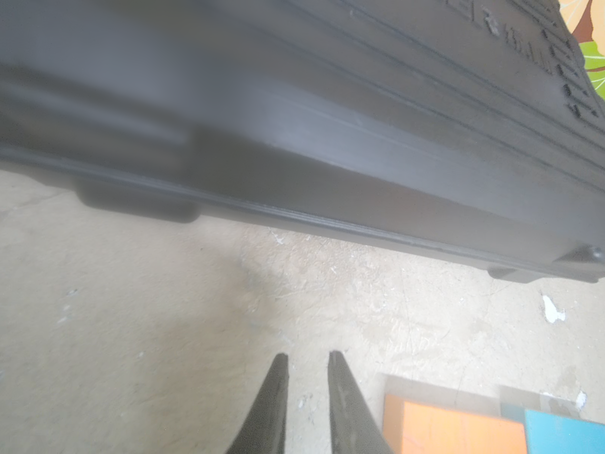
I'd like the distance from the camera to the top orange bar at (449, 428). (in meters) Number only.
0.127
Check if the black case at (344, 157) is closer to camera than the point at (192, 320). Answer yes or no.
Yes.
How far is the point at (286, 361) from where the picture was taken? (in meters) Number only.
0.090
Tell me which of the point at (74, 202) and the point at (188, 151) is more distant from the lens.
point at (74, 202)
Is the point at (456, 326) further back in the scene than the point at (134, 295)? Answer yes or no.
Yes.
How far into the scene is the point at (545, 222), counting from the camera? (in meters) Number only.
0.112
